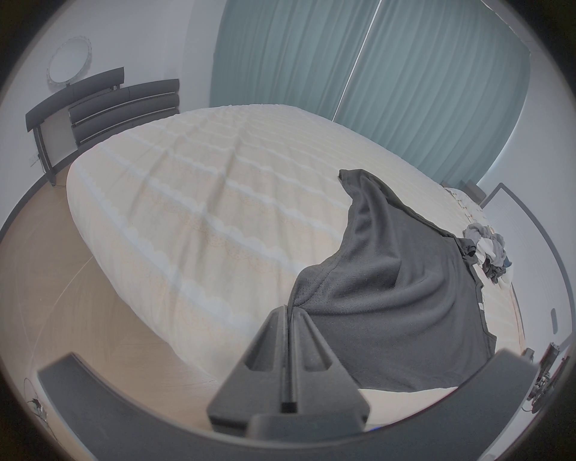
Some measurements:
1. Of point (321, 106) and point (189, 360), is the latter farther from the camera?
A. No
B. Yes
A
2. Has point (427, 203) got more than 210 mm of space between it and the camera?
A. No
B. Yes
B
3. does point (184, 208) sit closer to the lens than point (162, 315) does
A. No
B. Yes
A
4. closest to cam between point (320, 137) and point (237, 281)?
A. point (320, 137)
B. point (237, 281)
B
